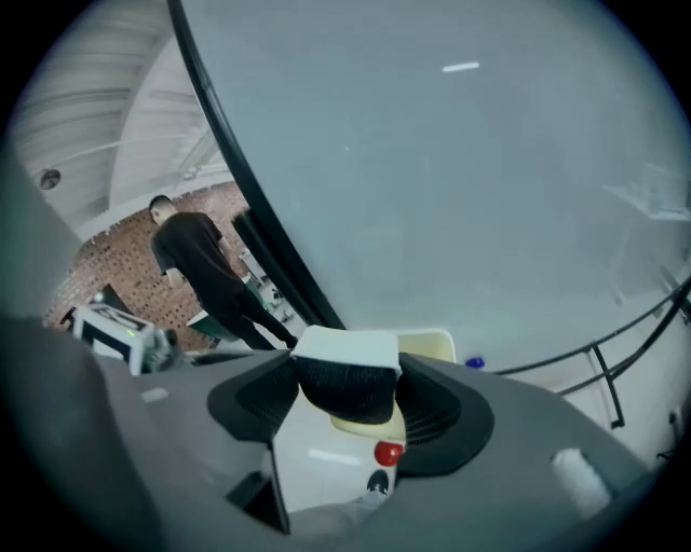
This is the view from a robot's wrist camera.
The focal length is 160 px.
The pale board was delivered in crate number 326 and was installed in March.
Given pixel (x=464, y=173) and pixel (x=255, y=251), return the one closer to the camera.
pixel (x=464, y=173)
How far into the scene is the eraser @ (x=348, y=352), counting from the camera, in millimetres?
76
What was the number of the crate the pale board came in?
Crate number 326
what is distance of pixel (x=283, y=130) to the camera
(in millimetres)
80
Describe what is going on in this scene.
A gripper is holding a white block with a dark underside in front of a large, pale board with a dark frame. A cream container is below, with small red and blue items nearby. In the background, a person in dark clothes is near a brick wall.
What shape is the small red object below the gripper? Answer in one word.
Round
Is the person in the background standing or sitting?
Standing
In this image, which is closer: pixel (x=326, y=164) or pixel (x=407, y=247)?
pixel (x=326, y=164)
